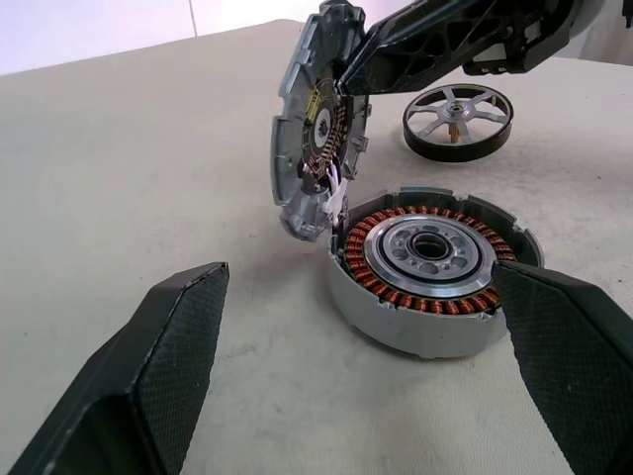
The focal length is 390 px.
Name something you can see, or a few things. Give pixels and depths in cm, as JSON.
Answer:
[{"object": "lid", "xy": [305, 148], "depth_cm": 11.5}, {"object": "housing", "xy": [427, 265], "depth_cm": 13.8}, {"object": "spoked rotor", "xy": [457, 121], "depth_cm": 24.7}]

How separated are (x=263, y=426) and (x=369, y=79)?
0.117m

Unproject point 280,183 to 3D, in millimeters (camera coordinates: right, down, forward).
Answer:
(-10, -15, 104)

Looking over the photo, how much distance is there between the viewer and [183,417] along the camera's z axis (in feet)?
0.228

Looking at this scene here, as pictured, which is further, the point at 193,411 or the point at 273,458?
the point at 273,458

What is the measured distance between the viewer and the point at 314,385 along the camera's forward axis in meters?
0.123

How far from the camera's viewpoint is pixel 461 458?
0.102 m

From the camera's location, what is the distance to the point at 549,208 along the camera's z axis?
0.650 ft

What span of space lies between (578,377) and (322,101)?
0.097 meters

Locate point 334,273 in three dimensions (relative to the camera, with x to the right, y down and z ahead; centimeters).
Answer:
(0.6, 1.2, 13.5)

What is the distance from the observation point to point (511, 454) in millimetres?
101

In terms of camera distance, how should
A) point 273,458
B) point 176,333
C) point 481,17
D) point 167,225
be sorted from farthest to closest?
point 167,225, point 481,17, point 273,458, point 176,333

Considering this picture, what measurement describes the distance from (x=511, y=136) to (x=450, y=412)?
220mm

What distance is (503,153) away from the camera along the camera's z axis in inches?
9.79

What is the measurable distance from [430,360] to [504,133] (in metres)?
0.175

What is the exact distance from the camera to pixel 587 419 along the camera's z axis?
0.212ft

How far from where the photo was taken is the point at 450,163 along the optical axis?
0.241 metres

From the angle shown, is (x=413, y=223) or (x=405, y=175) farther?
(x=405, y=175)
